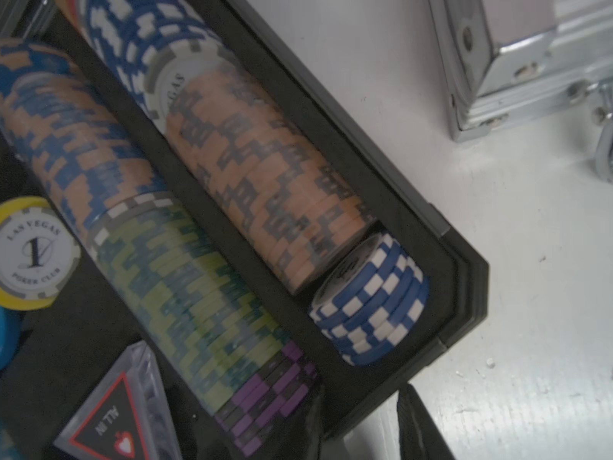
Depth to the point at (532, 288), please. Round it. Say it as you would aloud.
Answer:
Eleven centimetres.
Depth to the point at (425, 33), please. Round it. Say it as you would aloud.
Answer:
Twelve centimetres.
Depth to the point at (517, 48), please. Round it. Say it as you would aloud.
Answer:
Six centimetres.
Depth to the point at (127, 391), please. Round it. Say it as you would aloud.
Answer:
Fourteen centimetres.
